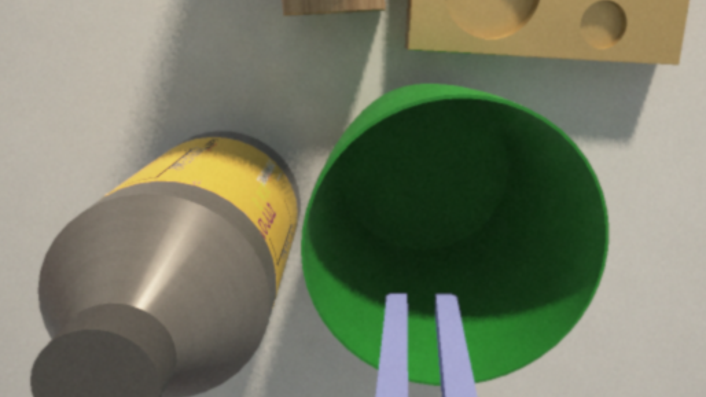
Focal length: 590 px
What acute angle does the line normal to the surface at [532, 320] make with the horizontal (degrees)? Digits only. 3
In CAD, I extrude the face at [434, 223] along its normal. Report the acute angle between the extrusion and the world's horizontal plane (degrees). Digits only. 90
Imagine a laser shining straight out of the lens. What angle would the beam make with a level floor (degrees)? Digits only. 73
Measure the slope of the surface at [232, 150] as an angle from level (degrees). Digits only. 90
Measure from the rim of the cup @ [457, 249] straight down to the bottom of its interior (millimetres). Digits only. 95
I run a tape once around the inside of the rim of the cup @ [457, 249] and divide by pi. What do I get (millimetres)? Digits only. 94
